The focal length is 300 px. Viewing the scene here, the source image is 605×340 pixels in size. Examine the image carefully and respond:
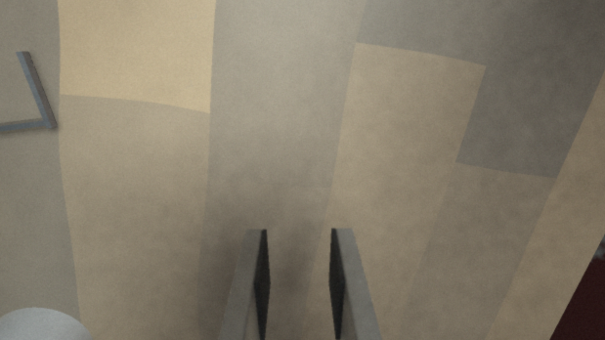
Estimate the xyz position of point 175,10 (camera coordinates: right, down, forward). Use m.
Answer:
(-0.048, -0.060, 0.112)

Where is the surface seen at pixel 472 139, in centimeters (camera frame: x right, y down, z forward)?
(8.1, -1.5, 14.2)

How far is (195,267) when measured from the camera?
0.485 feet

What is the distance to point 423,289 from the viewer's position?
16.8 cm

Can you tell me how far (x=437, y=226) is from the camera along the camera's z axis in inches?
6.11

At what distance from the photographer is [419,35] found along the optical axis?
0.124 metres

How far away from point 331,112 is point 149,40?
0.077 meters

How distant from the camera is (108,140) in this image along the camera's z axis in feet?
0.409

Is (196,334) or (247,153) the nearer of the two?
(247,153)

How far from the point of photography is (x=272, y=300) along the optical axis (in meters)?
0.159

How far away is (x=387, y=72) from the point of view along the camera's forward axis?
128 mm

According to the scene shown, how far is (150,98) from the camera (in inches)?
4.77

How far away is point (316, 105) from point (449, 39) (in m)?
0.062

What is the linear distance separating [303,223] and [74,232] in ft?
0.344

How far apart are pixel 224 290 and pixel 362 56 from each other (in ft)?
0.431

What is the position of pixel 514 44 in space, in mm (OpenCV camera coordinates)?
(92, -55, 130)

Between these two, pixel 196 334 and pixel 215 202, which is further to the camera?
pixel 196 334

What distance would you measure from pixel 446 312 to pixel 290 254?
0.335ft

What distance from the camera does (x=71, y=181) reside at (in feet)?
0.421

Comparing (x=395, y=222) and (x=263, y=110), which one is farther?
(x=395, y=222)

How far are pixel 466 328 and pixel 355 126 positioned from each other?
147mm
